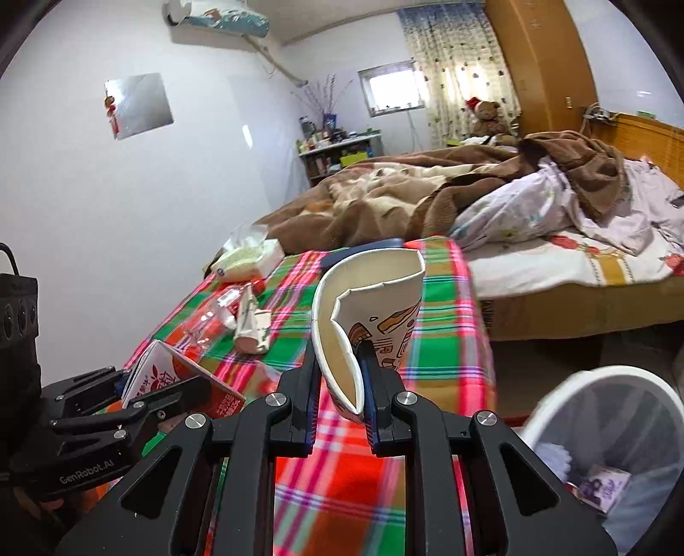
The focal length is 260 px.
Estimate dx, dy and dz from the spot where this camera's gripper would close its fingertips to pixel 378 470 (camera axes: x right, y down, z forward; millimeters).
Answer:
(32, 108, 36)

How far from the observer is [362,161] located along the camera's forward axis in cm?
167.5

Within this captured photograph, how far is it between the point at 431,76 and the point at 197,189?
86.93 inches

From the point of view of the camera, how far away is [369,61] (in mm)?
1896

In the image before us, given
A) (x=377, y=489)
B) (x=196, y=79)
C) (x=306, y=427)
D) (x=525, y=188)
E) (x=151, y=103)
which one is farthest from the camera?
(x=196, y=79)

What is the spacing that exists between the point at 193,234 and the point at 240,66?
1.460 metres

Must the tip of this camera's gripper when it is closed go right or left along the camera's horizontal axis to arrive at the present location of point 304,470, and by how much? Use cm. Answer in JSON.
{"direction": "left", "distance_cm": 2.7}

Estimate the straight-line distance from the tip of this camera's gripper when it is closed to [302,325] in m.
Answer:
0.229

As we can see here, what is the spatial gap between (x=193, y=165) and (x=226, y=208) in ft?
1.204

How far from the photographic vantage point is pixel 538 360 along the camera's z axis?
0.601m

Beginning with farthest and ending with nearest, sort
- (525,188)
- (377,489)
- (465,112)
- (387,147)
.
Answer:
(387,147)
(465,112)
(525,188)
(377,489)

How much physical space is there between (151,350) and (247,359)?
20.9cm

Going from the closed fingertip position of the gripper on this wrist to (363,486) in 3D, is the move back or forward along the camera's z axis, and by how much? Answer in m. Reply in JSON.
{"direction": "forward", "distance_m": 0.027}

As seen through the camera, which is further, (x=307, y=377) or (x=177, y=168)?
(x=177, y=168)

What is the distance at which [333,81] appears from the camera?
2.105 metres

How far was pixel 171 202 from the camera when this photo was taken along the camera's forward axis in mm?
1169

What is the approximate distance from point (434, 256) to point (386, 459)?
1.046 ft

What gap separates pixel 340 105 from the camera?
225.6 cm

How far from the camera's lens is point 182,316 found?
1.568ft

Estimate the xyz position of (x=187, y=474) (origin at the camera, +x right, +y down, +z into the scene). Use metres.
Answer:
(-0.036, 0.047, 0.044)

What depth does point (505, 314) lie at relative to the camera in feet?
1.601

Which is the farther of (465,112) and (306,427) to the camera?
(465,112)

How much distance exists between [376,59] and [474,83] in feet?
3.213

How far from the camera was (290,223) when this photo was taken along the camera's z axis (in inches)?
27.59

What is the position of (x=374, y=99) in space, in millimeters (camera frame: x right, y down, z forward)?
(391, -1854, 2166)

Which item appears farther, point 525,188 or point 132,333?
point 132,333

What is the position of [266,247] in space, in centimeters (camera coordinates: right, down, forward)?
(-14.2, -7.5, 52.9)
